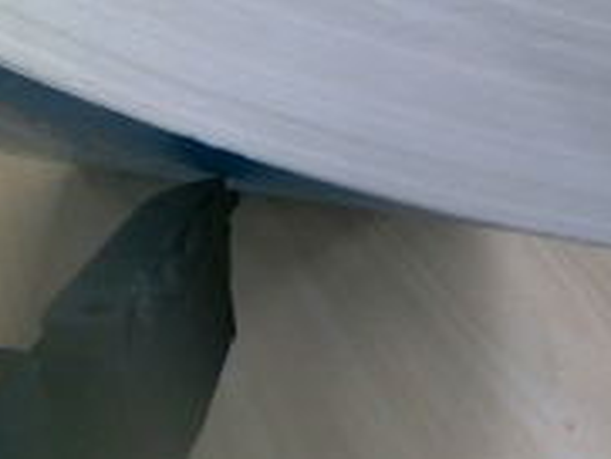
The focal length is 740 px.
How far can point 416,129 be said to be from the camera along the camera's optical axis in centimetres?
7.2

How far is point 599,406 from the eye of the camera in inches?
8.75

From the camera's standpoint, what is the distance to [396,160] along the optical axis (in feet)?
0.23

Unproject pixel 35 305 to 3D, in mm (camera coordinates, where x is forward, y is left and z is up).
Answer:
(279, 96, -27)

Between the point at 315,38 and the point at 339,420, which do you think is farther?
the point at 339,420

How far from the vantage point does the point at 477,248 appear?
0.871 ft

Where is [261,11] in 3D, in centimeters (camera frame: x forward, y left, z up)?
(7.5, 0.4, 2.2)

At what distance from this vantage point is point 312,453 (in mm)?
229

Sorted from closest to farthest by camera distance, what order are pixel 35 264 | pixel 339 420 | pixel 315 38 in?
1. pixel 315 38
2. pixel 339 420
3. pixel 35 264

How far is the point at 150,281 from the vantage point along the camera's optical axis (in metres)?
0.08

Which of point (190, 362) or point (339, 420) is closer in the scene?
point (190, 362)

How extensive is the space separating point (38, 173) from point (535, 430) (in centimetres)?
22.3

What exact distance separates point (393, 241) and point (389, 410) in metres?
0.07

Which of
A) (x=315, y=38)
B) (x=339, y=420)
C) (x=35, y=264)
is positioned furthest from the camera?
(x=35, y=264)

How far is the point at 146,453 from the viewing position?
0.08m

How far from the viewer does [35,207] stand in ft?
1.01

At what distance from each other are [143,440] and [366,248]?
20.1cm

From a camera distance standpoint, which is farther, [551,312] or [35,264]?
[35,264]

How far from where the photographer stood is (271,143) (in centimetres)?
7.2

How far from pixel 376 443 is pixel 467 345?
0.144ft

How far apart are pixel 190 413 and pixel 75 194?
23.8cm

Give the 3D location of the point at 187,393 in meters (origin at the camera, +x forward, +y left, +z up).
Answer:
(0.088, 0.013, -0.019)

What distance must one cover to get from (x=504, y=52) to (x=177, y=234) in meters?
0.04
